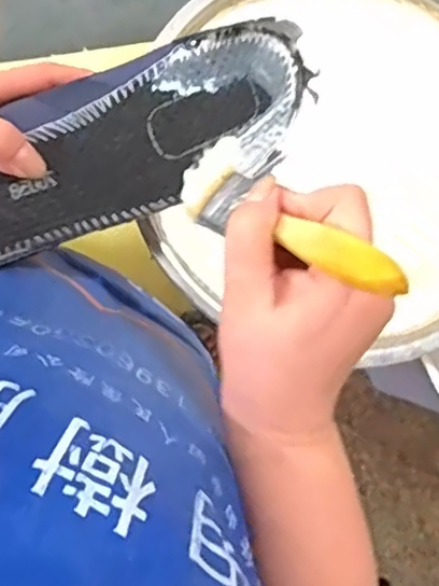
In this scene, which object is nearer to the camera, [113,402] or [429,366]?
[113,402]

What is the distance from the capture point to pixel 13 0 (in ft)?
2.134

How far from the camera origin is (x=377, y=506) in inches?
55.85

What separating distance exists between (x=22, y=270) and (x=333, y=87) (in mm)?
357

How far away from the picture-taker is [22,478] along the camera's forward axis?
21.5 cm

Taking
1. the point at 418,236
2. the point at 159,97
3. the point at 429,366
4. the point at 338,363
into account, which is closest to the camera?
the point at 338,363

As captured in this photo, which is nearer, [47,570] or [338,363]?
[47,570]

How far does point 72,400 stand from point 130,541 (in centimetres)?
6.4

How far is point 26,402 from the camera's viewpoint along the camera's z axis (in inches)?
9.64

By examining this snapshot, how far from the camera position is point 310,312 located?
0.298 m

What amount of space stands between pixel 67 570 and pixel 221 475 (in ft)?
0.394

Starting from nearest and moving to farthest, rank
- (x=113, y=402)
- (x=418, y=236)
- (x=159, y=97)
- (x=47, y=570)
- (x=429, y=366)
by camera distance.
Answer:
(x=47, y=570) → (x=113, y=402) → (x=159, y=97) → (x=418, y=236) → (x=429, y=366)

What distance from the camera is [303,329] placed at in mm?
300

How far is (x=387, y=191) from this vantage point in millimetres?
589

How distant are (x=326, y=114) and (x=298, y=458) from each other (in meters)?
0.366

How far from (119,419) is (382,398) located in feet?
3.964

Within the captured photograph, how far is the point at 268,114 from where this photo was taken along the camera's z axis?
384 mm

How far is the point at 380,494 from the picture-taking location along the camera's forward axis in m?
1.422

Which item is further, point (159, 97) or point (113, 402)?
point (159, 97)

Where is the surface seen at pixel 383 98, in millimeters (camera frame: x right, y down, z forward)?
(149, -177, 586)

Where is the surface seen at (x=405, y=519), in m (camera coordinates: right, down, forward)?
(0.349, 0.420, 1.425)

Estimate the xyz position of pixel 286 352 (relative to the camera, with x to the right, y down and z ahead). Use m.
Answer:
(0.029, 0.024, 0.305)

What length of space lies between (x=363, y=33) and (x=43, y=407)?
46.8 centimetres
